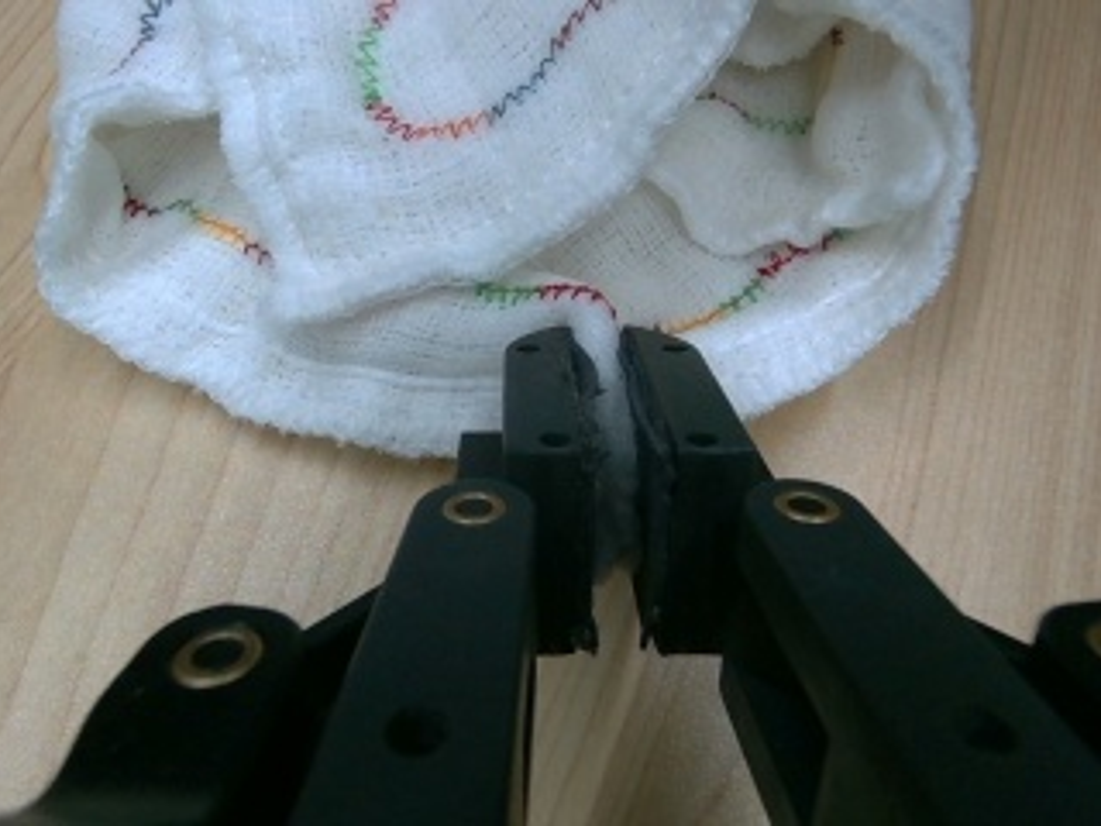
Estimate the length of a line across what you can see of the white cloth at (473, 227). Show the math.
Physical size ~ 13.0 cm
Edge pixels: (39, 227), (954, 227)
Size in the image = 954 - 39 = 915 px
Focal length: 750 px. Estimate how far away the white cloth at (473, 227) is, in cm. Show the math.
Distance = focal length * physical size / size in the image = 750 * 13.0 / 915 = 10.7 cm
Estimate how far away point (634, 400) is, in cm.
9.0
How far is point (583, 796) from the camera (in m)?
0.098
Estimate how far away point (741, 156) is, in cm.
10.9
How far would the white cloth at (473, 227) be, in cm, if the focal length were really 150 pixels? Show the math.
Distance = focal length * physical size / size in the image = 150 * 13.0 / 915 = 2.1 cm
